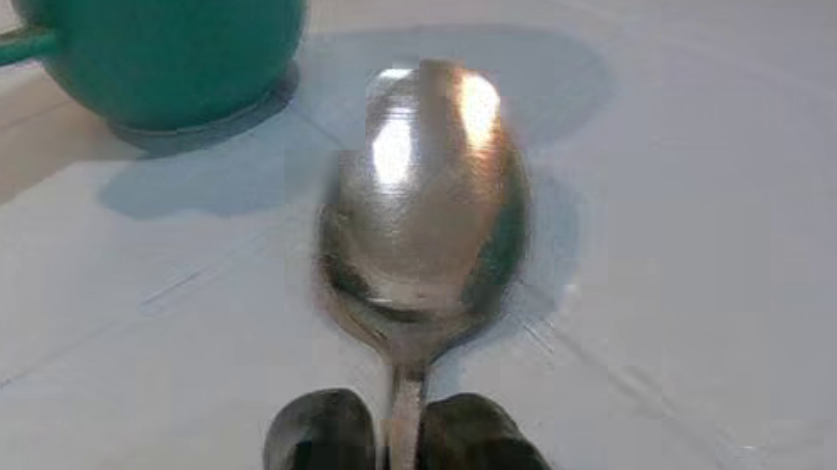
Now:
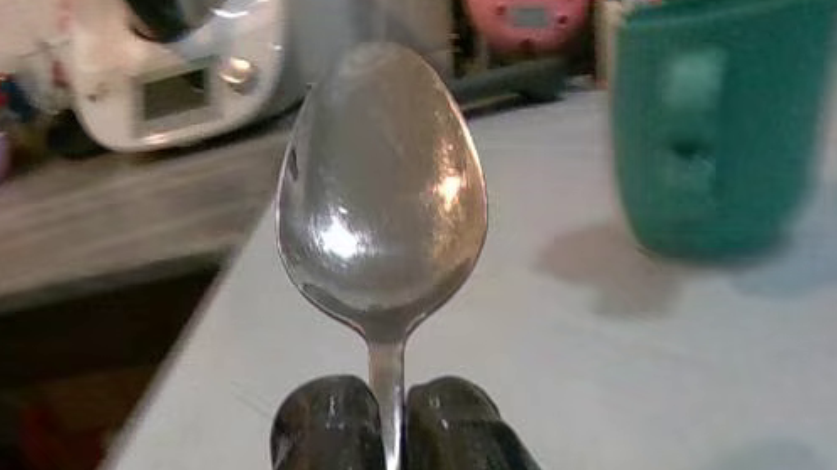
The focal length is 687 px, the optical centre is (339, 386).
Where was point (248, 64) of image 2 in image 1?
out of view
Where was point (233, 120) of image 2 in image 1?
out of view
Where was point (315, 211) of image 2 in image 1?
moved
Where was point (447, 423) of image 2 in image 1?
on the gripper
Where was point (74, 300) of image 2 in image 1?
out of view
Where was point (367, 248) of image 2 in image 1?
moved
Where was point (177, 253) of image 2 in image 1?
out of view
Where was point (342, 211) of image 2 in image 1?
moved
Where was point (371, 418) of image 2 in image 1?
on the gripper
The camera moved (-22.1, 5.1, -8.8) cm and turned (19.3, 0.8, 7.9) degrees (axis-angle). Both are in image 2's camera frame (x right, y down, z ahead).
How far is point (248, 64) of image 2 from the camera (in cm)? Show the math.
Match in image 1: out of view, so can't triangulate
Depth ≈ 81.1 cm
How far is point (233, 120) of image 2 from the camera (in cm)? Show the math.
Match in image 1: out of view, so can't triangulate
Depth ≈ 81.2 cm
